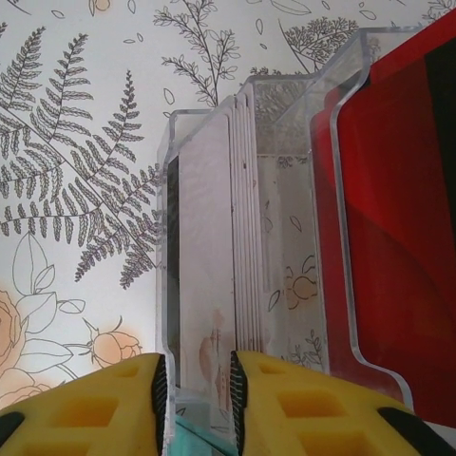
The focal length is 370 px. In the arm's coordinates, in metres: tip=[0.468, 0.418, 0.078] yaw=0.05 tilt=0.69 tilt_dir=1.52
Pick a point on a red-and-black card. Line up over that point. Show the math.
Red-and-black card: pixel (420, 229)
Where the gripper would land: (193, 361)
Error right in the picture: about 0.052 m
Error up in the picture: about 0.031 m
Picture right, in the arm's axes = (cos(yaw), sin(yaw)) = (cos(0.05), sin(0.05)) = (0.999, 0.050)
Picture up, in the arm's axes = (-sin(yaw), cos(yaw)) = (-0.050, 0.999)
Move = error right * picture right + error up * picture up = 0.052 * (0.999, 0.050) + 0.031 * (-0.050, 0.999) = (0.050, 0.034) m
Target = tip + move = (0.468, 0.418) + (0.050, 0.034) = (0.518, 0.452) m
Length of the move = sqrt(0.050^2 + 0.034^2) = 0.060 m
Lined up before the move (within 0.02 m)? 0.060 >= 0.02, so no
